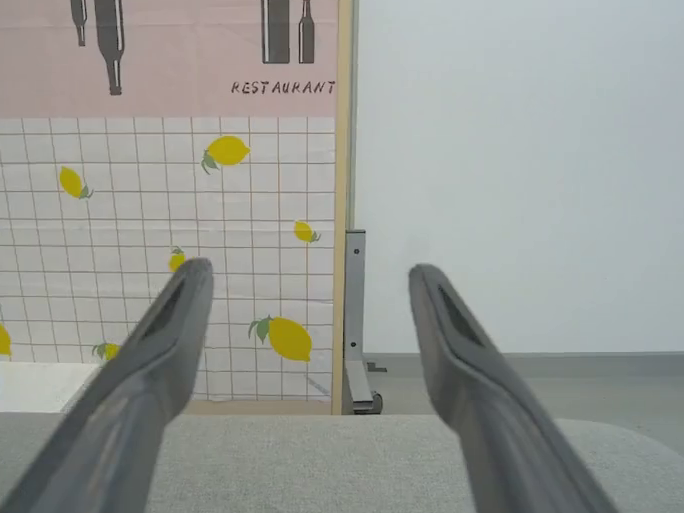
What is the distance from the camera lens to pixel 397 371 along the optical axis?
46.53 inches

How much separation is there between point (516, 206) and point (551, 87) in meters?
0.247

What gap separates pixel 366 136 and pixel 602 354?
0.742 metres

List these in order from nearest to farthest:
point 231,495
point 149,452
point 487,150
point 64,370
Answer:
1. point 149,452
2. point 231,495
3. point 64,370
4. point 487,150

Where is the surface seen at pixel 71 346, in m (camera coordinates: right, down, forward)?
(-0.521, 0.176, 0.914)

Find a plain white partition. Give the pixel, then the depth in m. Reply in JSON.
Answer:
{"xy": [602, 171], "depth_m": 1.065}

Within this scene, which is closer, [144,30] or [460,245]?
[144,30]

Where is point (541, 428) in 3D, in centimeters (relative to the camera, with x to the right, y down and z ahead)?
(2.7, 2.4, 7.2)

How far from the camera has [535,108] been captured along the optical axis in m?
1.017

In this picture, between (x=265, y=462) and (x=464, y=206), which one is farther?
(x=464, y=206)

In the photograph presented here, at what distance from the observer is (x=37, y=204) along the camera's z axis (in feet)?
2.713

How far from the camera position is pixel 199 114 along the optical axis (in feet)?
2.623

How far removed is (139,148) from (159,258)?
0.655 ft

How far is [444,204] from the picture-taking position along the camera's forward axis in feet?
3.499

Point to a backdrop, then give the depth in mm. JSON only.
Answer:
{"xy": [102, 171], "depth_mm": 817}

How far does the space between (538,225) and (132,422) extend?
111.8 centimetres

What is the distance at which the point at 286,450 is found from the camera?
401 millimetres

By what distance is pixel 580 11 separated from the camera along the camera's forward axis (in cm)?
96.6

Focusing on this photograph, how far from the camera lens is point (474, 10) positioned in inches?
37.46
